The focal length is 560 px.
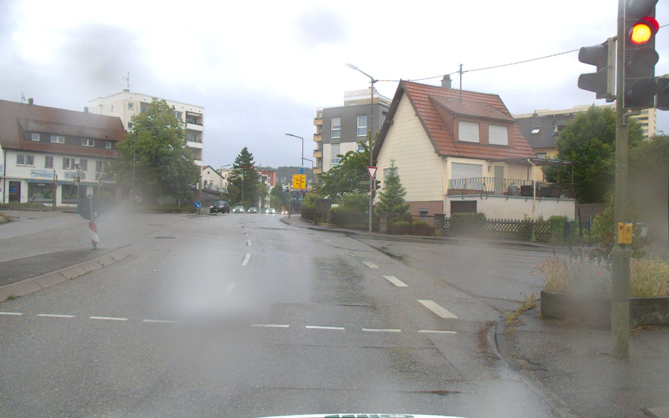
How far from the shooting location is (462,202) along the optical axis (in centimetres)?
3177

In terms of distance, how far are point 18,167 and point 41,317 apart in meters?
71.0

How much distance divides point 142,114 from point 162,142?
6671mm

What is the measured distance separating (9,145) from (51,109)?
9982 mm

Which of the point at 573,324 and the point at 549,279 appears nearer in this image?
the point at 573,324

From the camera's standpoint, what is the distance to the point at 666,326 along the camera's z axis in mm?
6592

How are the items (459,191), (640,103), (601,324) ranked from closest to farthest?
(640,103) → (601,324) → (459,191)

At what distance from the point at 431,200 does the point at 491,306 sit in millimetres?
25070

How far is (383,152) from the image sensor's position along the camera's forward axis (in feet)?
126

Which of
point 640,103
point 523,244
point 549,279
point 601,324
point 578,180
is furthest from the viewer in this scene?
point 578,180

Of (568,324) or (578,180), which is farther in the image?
(578,180)

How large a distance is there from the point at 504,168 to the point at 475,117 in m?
3.56

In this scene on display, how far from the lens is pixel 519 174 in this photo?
35.9m

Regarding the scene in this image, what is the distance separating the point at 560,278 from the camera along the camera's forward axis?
25.4ft

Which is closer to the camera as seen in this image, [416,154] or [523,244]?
[523,244]

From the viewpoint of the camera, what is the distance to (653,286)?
6.91 m

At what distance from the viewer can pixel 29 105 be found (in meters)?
74.0

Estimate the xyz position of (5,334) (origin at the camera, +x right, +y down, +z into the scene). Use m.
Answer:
(-3.78, 1.39, 6.36)

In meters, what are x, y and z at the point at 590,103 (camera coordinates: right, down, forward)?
(18.23, -7.06, 40.96)

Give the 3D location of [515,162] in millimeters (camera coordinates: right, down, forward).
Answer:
(11136, -2580, 35709)

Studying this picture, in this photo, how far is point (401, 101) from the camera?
3666 centimetres

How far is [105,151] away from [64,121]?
650 cm

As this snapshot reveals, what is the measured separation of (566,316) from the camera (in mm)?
7129
